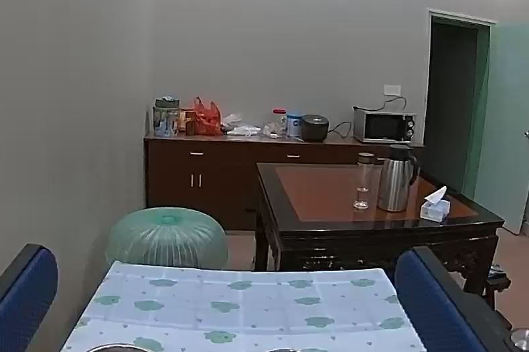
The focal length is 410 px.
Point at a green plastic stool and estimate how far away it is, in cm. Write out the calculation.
Position in the image: (155, 235)
Endpoints: (110, 233), (225, 240)
Size in the image = sqrt((225 - 110)**2 + (240 - 233)**2) = 115 px
Actual size ~ 52.1 cm
Depth = focal length * actual size / size in the image = 410 * 52.1 / 115 = 185.7 cm
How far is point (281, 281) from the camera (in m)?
1.060
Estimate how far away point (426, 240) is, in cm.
137.5
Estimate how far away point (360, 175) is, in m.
1.590
